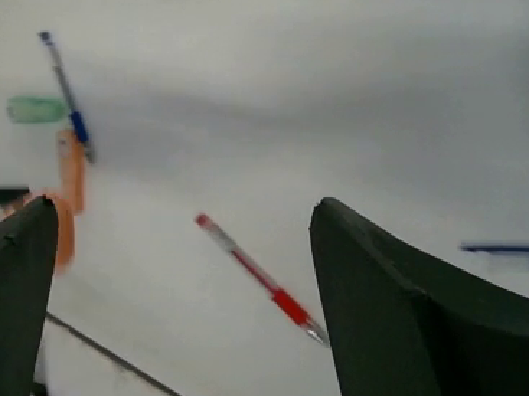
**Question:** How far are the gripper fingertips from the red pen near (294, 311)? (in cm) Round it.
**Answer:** 30 cm

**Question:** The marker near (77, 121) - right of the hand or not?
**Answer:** no

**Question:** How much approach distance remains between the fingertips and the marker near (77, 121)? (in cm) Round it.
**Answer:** 27 cm

